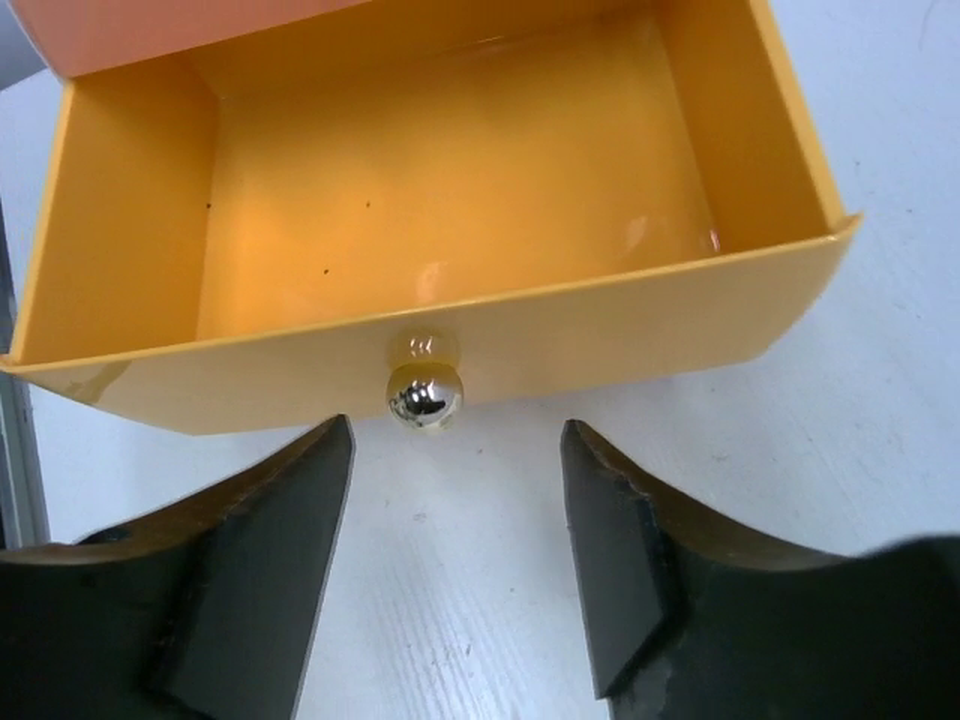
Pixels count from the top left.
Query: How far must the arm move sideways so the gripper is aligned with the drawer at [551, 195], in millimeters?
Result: Right 33mm.
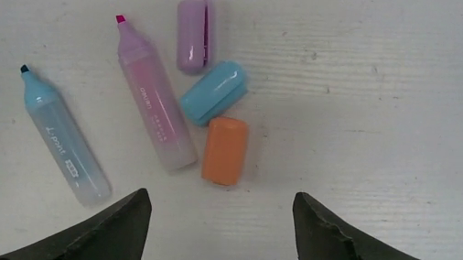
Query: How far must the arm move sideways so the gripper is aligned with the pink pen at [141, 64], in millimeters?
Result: Left 53mm.
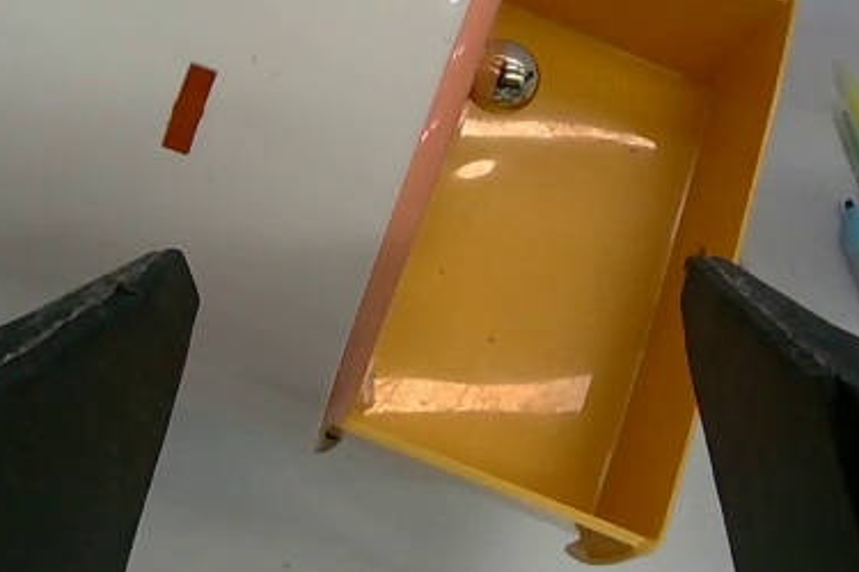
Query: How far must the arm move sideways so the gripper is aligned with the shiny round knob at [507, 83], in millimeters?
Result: Right 17mm.
